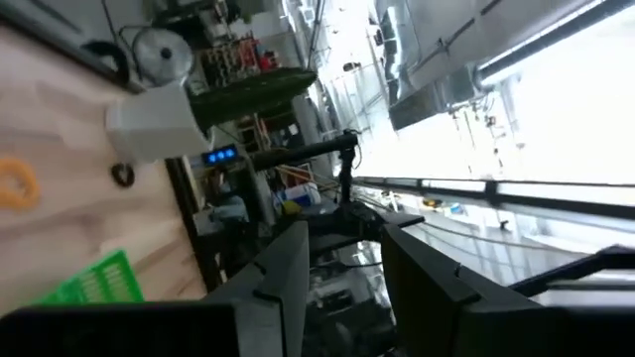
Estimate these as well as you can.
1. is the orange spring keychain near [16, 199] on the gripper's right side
No.
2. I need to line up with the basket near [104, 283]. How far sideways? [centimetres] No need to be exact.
26 centimetres to the left.
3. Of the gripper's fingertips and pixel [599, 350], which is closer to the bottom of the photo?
Pixel [599, 350].
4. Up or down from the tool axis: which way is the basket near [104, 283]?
Down.
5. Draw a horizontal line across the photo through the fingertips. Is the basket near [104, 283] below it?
Yes.
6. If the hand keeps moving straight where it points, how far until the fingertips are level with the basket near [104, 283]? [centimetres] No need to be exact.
Approx. 21 centimetres.
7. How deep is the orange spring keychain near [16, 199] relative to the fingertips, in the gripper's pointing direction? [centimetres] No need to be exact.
Approx. 20 centimetres.
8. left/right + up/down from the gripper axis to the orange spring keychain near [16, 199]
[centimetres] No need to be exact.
32 centimetres to the left, then 7 centimetres down.
